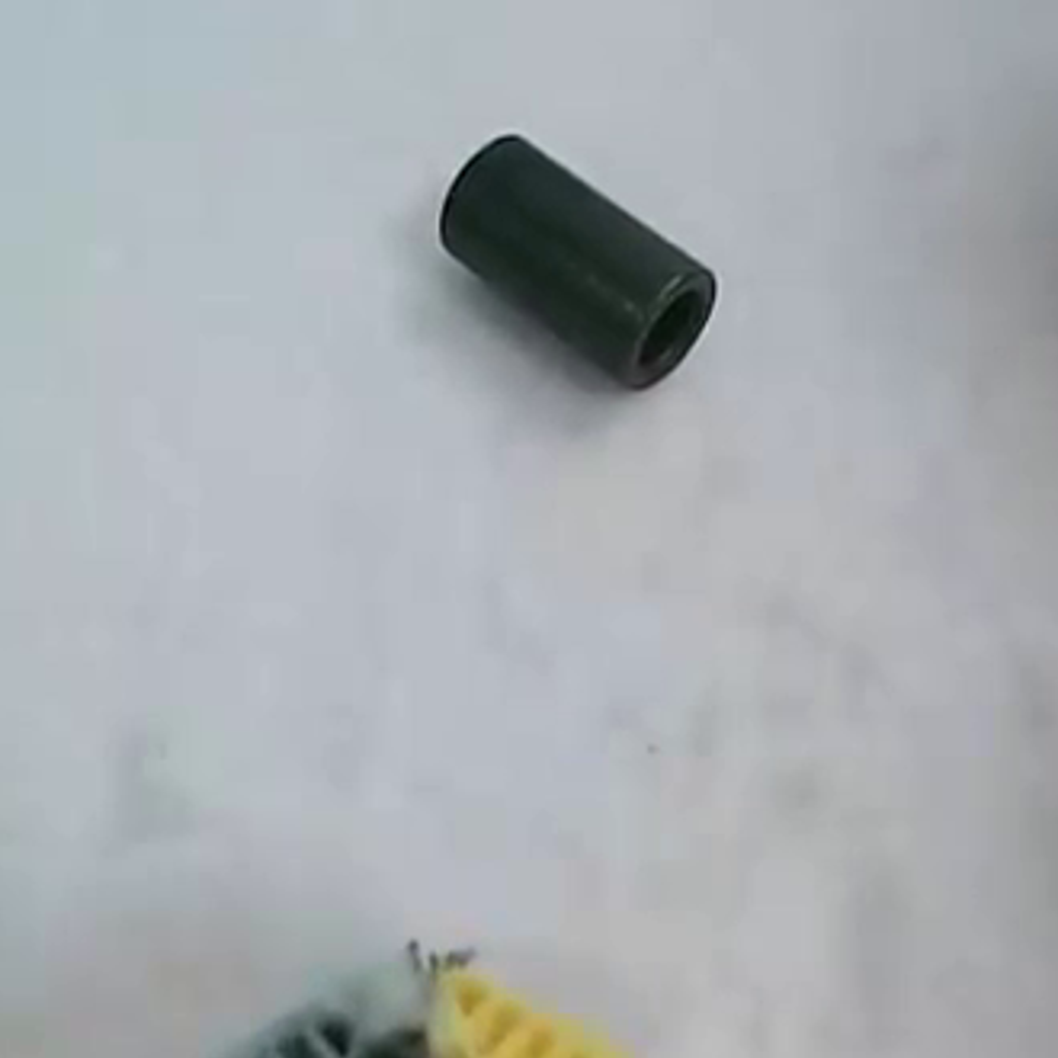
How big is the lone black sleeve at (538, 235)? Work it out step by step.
True size ≈ 4.0 cm
Opposite edges: (455, 175), (691, 347)
Size in pixels = sqrt((691 - 455)^2 + (347 - 175)^2) = 292 px
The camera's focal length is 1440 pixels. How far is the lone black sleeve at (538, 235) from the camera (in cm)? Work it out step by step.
Distance from the camera = focal length * true size / size in pixels = 1440 * 4.0 / 292 = 19.7 cm
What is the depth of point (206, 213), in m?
0.22
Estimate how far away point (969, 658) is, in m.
0.18
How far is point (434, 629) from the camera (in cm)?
18.8
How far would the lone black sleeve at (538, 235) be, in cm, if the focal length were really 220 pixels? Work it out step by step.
Distance from the camera = focal length * true size / size in pixels = 220 * 4.0 / 292 = 3.0 cm
